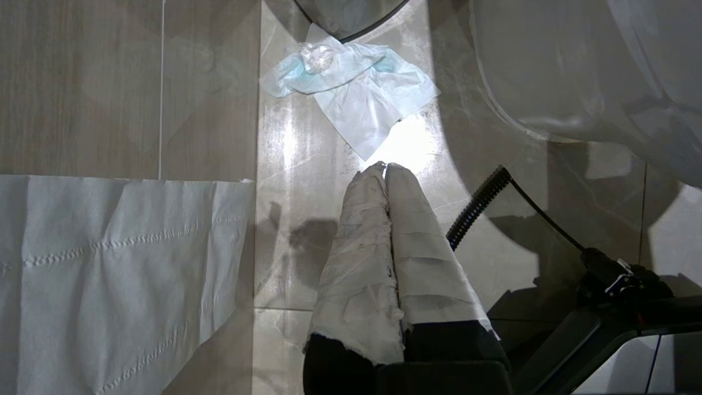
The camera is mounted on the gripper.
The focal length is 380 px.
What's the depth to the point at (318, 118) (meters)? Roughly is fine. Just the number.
0.60

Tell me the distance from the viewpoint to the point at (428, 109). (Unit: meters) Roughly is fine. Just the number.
0.60

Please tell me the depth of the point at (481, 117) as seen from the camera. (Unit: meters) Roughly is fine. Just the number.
0.60

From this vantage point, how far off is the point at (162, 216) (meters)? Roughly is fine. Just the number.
0.16

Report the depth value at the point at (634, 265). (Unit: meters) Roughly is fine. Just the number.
0.54

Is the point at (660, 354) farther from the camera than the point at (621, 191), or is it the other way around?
point at (621, 191)

